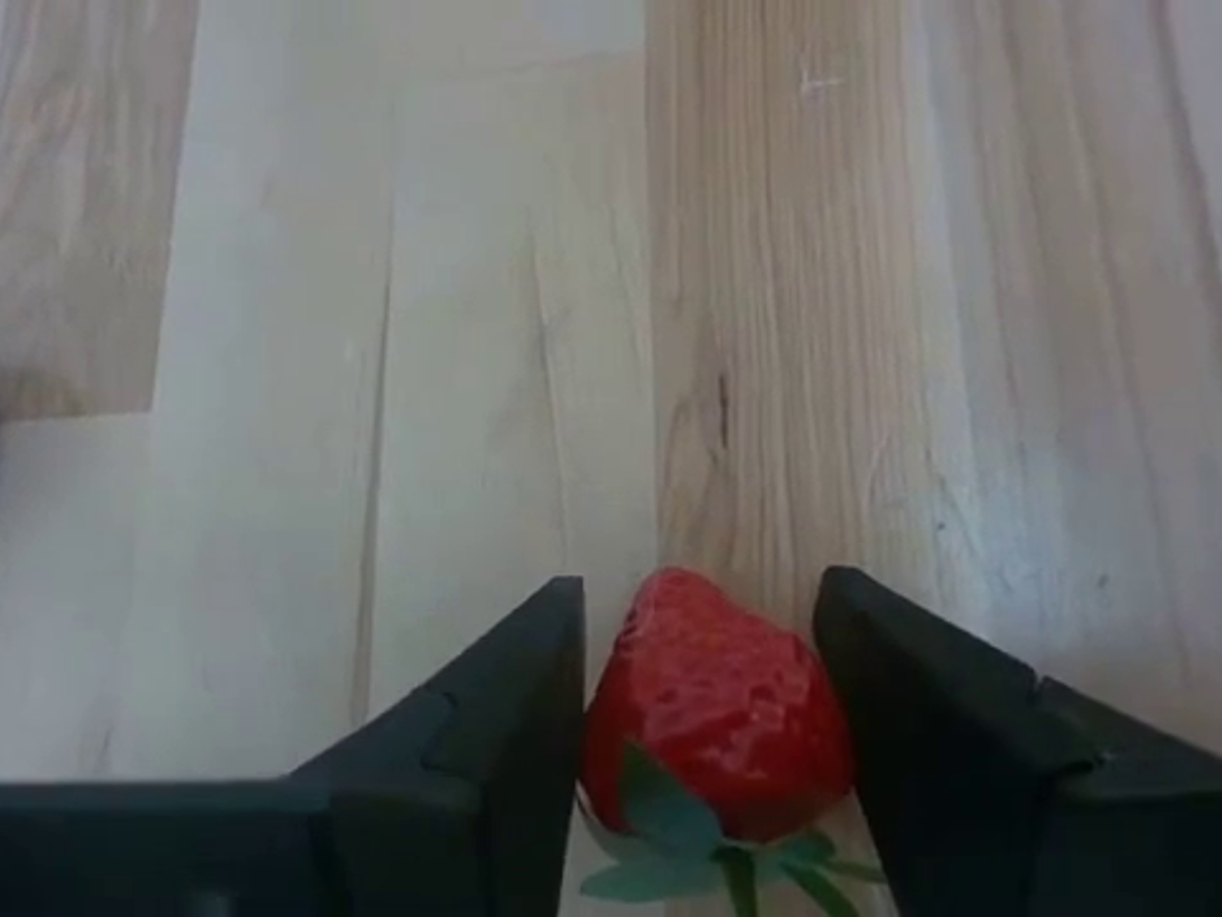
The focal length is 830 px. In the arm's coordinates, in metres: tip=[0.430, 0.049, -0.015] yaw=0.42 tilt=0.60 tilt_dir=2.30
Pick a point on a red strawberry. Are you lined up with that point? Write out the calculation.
Red strawberry: pixel (714, 701)
Spot straight below the gripper: (707, 603)
Offset right in the picture ≈ 0.004 m
Offset up in the picture ≈ -0.011 m
Picture right, in the arm's axes = (cos(yaw), sin(yaw)) = (cos(0.42), sin(0.42)) = (0.913, 0.408)
Picture up, in the arm's axes = (-sin(yaw), cos(yaw)) = (-0.408, 0.913)
Move = offset right · picture right + offset up · picture up = 0.004 · (0.913, 0.408) + (-0.011) · (-0.408, 0.913) = (0.008, -0.008) m
New position = tip + move = (0.430, 0.049) + (0.008, -0.008) = (0.438, 0.041) m
Distance to move = √(0.008² + (-0.008)²) = 0.011 m
Lined up (within 0.02 m)? 0.011 < 0.02, so yes
